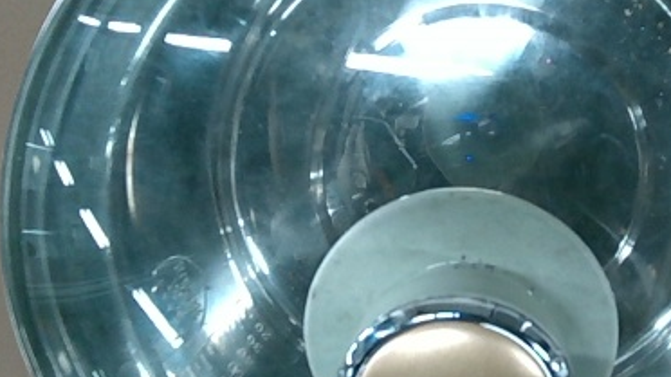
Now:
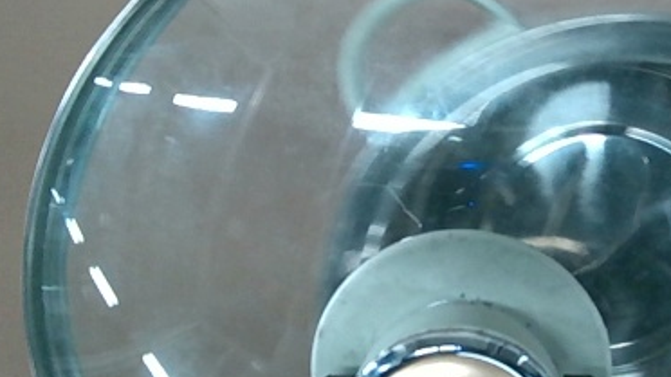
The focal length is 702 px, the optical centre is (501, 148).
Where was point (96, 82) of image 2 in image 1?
moved
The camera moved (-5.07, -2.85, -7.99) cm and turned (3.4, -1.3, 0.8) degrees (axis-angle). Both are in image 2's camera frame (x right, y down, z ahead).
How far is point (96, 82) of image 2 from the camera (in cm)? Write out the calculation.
In image 1: it moved, so can't triangulate
Estimated depth ≈ 18.3 cm
